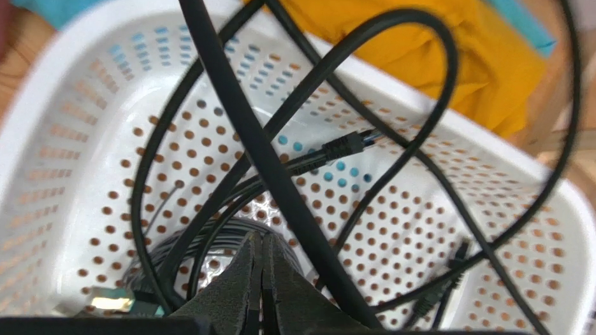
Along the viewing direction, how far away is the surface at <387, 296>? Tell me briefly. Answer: 323 mm or so.
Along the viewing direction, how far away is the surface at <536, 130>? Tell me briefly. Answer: 398 mm or so.
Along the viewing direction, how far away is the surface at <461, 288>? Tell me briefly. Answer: 346 mm or so.
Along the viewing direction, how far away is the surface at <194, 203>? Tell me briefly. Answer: 262 mm or so.
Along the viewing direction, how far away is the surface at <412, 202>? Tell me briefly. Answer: 321 mm or so.
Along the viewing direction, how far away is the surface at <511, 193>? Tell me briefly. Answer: 297 mm or so.
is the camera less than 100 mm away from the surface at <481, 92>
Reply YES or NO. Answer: NO
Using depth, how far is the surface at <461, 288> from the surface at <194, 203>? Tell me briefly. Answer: roughly 232 mm
